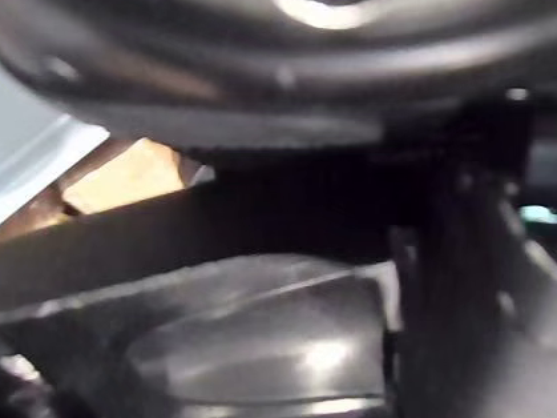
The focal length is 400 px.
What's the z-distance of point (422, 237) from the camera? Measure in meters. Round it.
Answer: 0.07 metres.
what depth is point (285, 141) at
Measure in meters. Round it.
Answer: Maybe 0.06 metres.
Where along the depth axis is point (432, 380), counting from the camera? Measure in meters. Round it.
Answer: 0.07 metres.
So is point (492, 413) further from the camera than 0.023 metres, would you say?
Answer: yes
